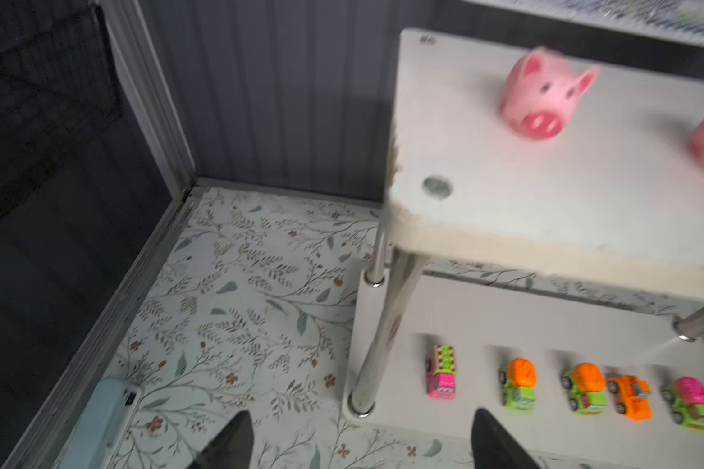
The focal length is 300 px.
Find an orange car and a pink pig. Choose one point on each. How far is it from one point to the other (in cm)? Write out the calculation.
Orange car: at (630, 390), depth ≈ 35.6 cm
Pink pig: at (543, 93), depth ≈ 13.7 cm
Gap across the image ≈ 31.9 cm
Depth gap = 35.6 − 13.7 = 21.9 cm
Distance = √(gap across the image² + depth gap²) = √(31.9² + 21.9²) = 38.7 cm
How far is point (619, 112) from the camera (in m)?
0.180
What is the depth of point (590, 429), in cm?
34.7
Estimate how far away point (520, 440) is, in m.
0.332
